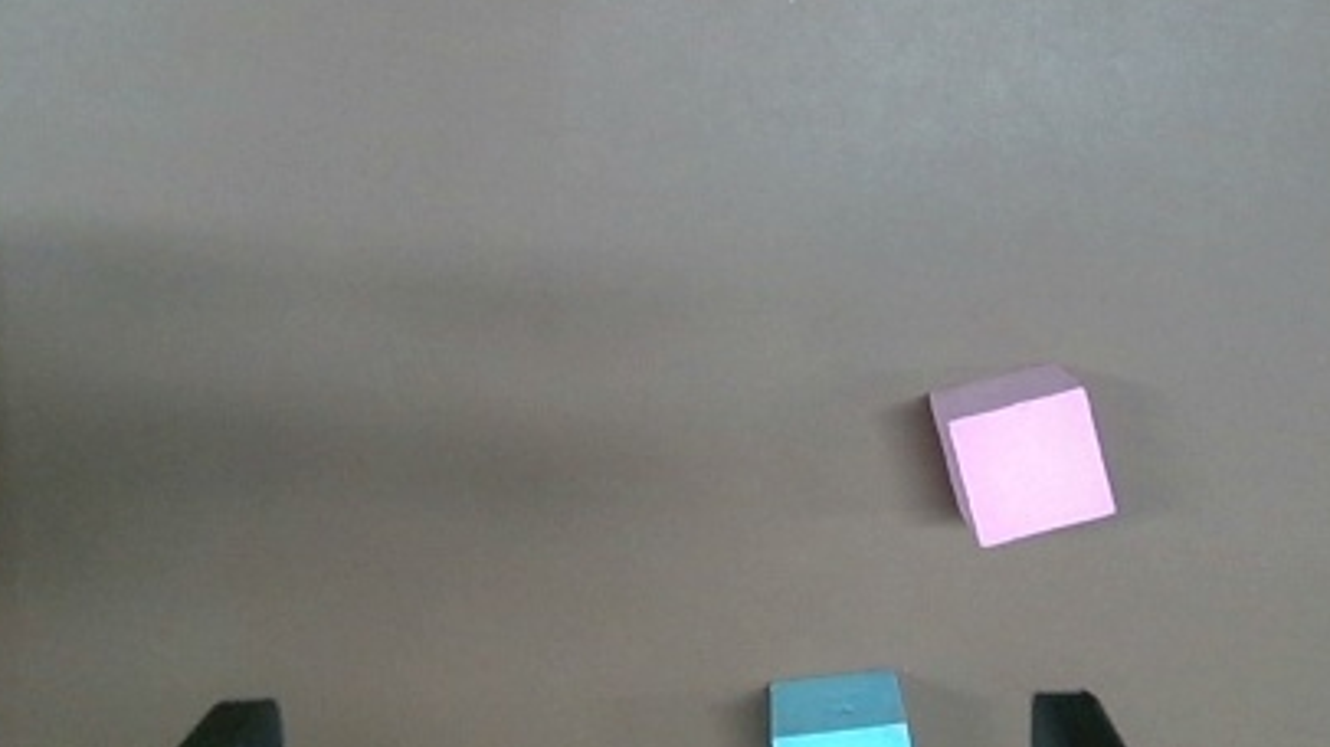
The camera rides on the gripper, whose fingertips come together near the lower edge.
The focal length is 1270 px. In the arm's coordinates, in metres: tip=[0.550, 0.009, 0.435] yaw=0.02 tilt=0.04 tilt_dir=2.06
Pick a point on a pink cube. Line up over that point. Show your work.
Pink cube: pixel (1017, 434)
Spot straight below the gripper: (729, 298)
Error right in the picture ≈ 0.126 m
Error up in the picture ≈ -0.055 m
Picture right, in the arm's axes = (cos(yaw), sin(yaw)) = (cos(0.02), sin(0.02)) = (1.000, 0.020)
Picture up, in the arm's axes = (-sin(yaw), cos(yaw)) = (-0.020, 1.000)
Move = error right × picture right + error up × picture up = 0.126 × (1.000, 0.020) + (-0.055) × (-0.020, 1.000) = (0.127, -0.052) m
Goal = tip + move = (0.550, 0.009) + (0.127, -0.052) = (0.677, -0.043) m
Distance to move = √(0.127² + (-0.052)²) = 0.137 m
Lined up before moving (within 0.02 m)? 0.137 ≥ 0.02, so no
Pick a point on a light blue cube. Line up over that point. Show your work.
Light blue cube: pixel (843, 735)
Spot straight below the gripper: (729, 298)
Error right in the picture ≈ 0.049 m
Error up in the picture ≈ -0.193 m
Picture right, in the arm's axes = (cos(yaw), sin(yaw)) = (cos(0.02), sin(0.02)) = (1.000, 0.020)
Picture up, in the arm's axes = (-sin(yaw), cos(yaw)) = (-0.020, 1.000)
Move = error right × picture right + error up × picture up = 0.049 × (1.000, 0.020) + (-0.193) × (-0.020, 1.000) = (0.053, -0.192) m
Goal = tip + move = (0.550, 0.009) + (0.053, -0.192) = (0.603, -0.183) m
Distance to move = √(0.053² + (-0.192)²) = 0.199 m
Lined up before moving (within 0.02 m)? 0.199 ≥ 0.02, so no
